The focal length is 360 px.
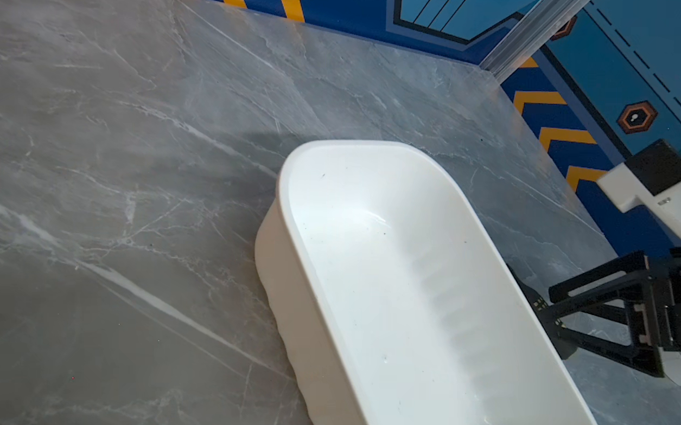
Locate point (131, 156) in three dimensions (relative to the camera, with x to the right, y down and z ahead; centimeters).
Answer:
(-13.3, -3.3, 22.1)

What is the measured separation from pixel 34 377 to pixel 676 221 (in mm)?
414

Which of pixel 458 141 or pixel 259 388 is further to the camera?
pixel 458 141

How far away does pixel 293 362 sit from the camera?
20.0 centimetres

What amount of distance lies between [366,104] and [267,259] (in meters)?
0.258

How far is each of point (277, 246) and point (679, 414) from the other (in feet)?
1.770

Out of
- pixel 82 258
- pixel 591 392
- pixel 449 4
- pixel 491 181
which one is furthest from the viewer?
pixel 449 4

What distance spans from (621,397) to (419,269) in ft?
0.915

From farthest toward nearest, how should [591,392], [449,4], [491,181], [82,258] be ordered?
1. [449,4]
2. [491,181]
3. [591,392]
4. [82,258]

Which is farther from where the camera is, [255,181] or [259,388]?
[255,181]

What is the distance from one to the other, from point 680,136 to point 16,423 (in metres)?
0.828

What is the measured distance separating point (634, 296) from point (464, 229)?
0.137 metres

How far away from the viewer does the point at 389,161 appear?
0.914 feet

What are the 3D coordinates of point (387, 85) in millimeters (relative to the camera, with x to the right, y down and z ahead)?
(54, -141, 469)

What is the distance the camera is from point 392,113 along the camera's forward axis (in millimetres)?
440

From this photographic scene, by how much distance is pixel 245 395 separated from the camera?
184 mm

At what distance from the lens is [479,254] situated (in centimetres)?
28.4

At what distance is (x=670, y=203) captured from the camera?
301 millimetres

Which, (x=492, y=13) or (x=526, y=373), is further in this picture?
(x=492, y=13)

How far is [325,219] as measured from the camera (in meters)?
0.284

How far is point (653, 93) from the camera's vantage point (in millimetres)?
643

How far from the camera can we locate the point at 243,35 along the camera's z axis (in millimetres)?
356

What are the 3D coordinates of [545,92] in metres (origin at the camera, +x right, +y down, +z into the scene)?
(0.372, -0.202, 0.745)
